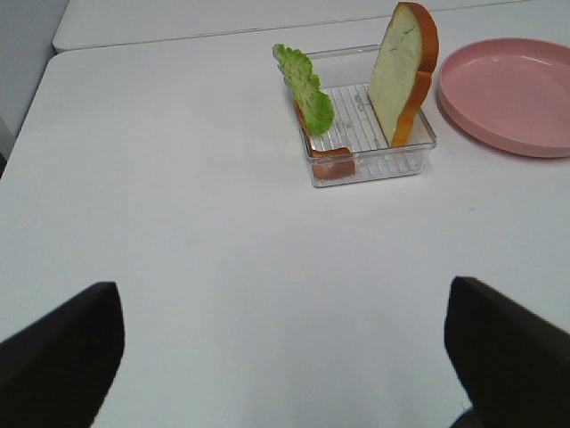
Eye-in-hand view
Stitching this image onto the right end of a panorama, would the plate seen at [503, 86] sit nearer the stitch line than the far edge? No
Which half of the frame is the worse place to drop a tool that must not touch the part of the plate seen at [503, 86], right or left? Right
